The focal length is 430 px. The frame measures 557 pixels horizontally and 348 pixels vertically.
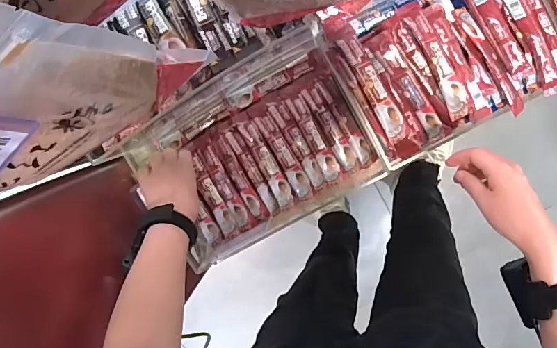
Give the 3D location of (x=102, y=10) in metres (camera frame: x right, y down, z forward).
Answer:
(-0.126, -0.118, 0.270)

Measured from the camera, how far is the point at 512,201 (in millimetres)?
336

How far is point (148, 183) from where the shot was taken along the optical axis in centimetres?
49.4

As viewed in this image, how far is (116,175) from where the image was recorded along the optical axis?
0.619 metres

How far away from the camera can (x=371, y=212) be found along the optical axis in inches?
43.39

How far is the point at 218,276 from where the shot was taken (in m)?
1.266

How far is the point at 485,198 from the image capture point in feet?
1.166

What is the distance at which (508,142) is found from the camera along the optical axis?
1043 mm

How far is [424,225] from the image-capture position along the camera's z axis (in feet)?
2.348

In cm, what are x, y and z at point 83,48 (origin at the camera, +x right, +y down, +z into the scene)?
(-7.8, -5.1, 15.3)

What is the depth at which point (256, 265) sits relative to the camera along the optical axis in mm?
1207

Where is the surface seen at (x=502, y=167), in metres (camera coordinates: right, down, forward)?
(0.201, -0.010, 0.350)
